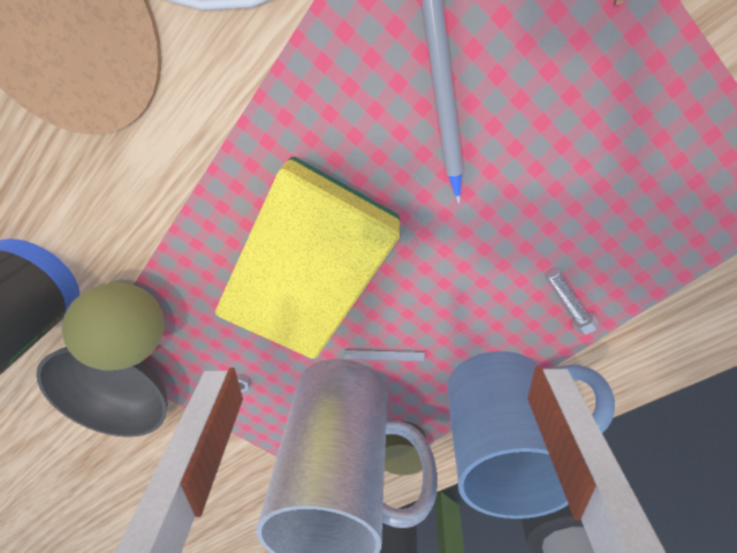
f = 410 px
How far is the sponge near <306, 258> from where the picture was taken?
23.6 centimeters.
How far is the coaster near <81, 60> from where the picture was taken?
20.9 centimeters.
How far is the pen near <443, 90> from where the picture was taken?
20.0 centimeters.
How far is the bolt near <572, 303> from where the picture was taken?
25.9 centimeters.
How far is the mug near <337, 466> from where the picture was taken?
24.0 centimeters.
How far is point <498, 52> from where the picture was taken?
19.8 centimeters.
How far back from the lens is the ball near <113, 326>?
24.7 centimeters.
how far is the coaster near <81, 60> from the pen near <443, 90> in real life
18.3 centimeters.
